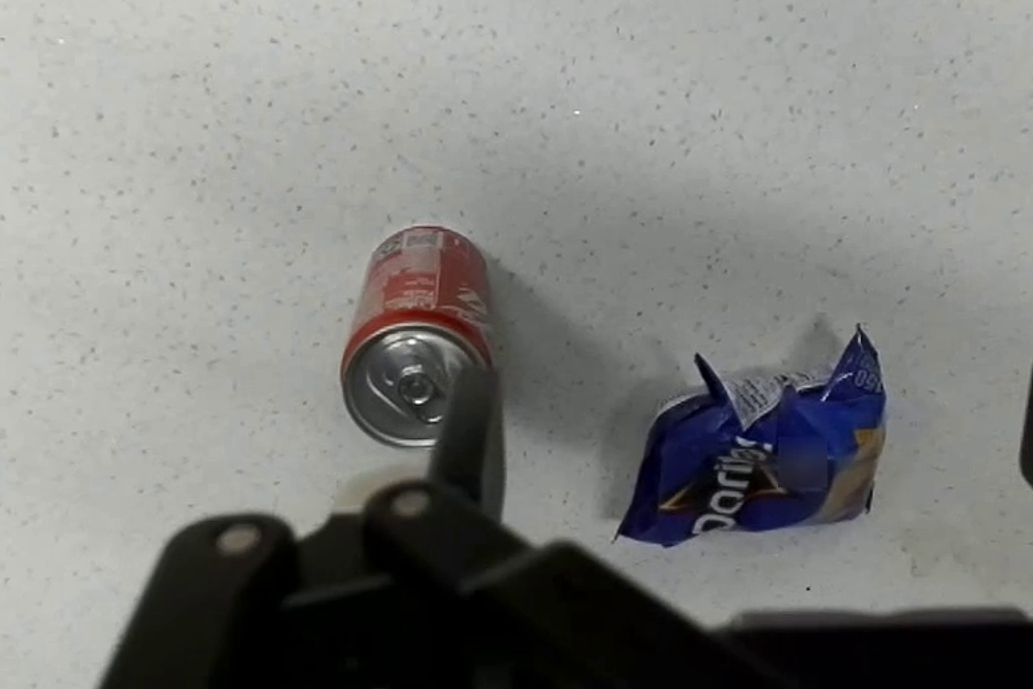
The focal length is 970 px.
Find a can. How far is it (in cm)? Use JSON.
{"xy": [419, 323], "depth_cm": 35.0}
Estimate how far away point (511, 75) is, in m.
0.421
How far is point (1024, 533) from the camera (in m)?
0.547
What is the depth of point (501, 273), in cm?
45.5
